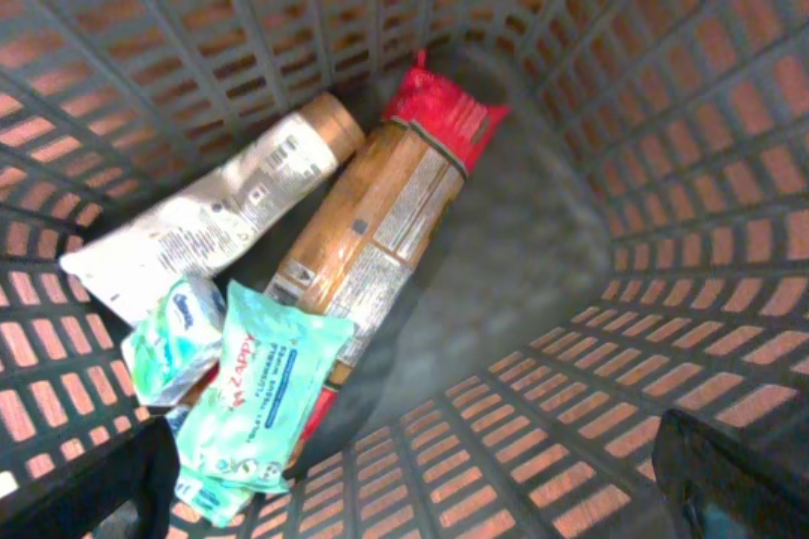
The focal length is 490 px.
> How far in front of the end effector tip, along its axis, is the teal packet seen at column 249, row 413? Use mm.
The teal packet seen at column 249, row 413 lies ahead of the gripper tips, along the gripper axis, by 149 millimeters.
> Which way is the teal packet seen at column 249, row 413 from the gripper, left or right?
In the photo, the teal packet seen at column 249, row 413 is found to the left of the gripper.
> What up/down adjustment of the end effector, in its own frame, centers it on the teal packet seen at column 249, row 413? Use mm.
The up/down offset of the teal packet seen at column 249, row 413 from the tool axis, in the gripper's frame, is 130 millimeters down.
